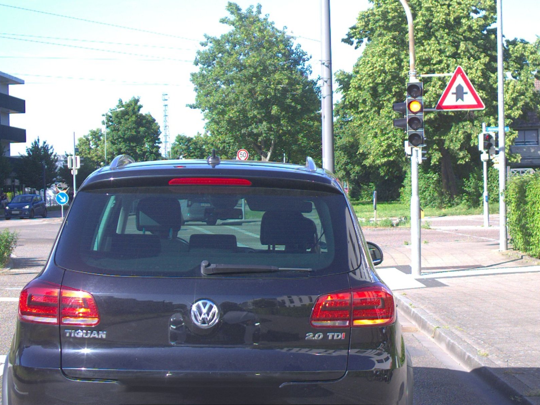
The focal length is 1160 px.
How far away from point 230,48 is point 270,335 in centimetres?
6419

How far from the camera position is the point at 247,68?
67.4m

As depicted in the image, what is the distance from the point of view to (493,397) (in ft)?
28.8

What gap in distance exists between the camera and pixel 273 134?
222 ft

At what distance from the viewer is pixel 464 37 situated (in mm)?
50683

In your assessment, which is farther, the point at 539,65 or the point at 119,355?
the point at 539,65

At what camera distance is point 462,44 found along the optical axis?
4941 centimetres

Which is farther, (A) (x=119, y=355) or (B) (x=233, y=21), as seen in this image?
(B) (x=233, y=21)

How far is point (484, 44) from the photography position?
5000cm

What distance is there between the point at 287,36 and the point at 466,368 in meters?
57.3

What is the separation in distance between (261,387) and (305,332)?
11.1 inches

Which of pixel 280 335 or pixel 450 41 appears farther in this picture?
pixel 450 41

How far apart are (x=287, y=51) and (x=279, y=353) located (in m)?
63.2

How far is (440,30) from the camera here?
5318 cm

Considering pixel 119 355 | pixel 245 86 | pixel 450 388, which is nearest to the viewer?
pixel 119 355

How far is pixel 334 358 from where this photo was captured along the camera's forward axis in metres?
4.79

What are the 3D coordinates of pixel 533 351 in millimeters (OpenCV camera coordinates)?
(2318, 1303, 10148)

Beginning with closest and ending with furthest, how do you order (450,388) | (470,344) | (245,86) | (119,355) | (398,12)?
1. (119,355)
2. (450,388)
3. (470,344)
4. (398,12)
5. (245,86)

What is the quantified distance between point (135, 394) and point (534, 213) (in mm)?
17706

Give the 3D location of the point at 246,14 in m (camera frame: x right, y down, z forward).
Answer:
(-1.37, -10.95, 67.69)

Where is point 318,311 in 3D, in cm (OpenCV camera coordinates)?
(20, 44, 471)

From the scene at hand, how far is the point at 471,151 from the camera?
48.8 meters

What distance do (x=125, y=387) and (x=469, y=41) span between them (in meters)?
47.4
